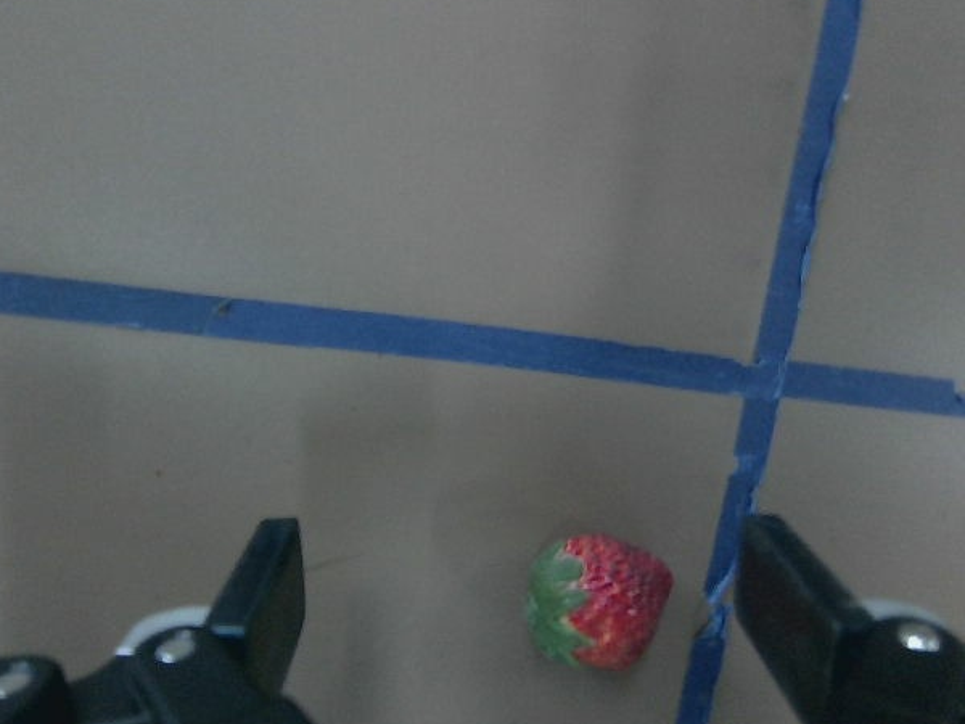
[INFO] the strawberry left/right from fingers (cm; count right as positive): 2.1
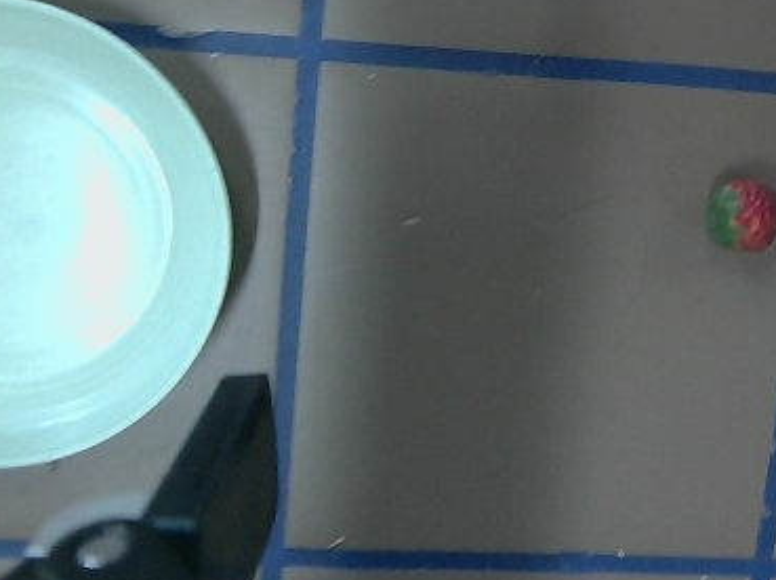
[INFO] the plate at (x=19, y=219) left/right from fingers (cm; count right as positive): -22.2
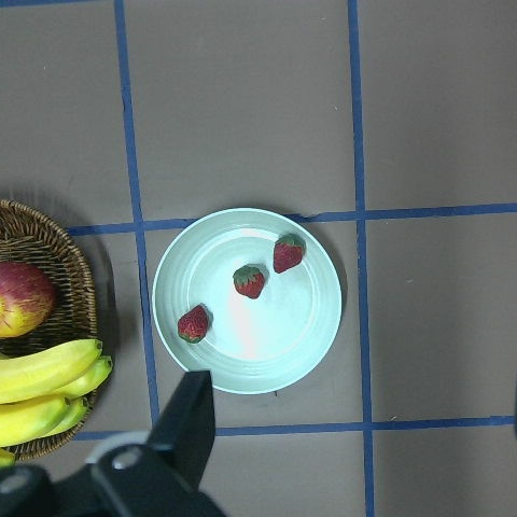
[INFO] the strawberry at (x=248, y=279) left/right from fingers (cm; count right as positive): -10.0
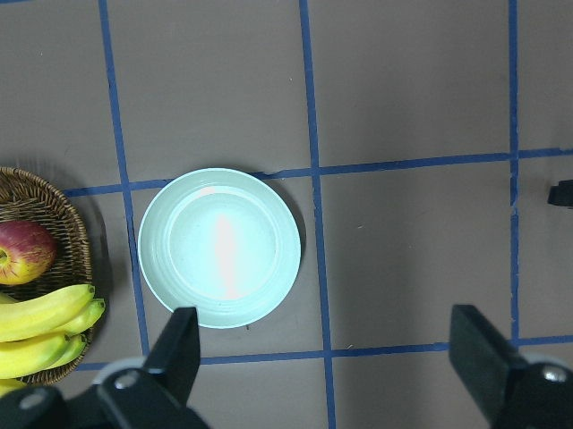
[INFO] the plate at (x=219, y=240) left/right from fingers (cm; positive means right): -11.2
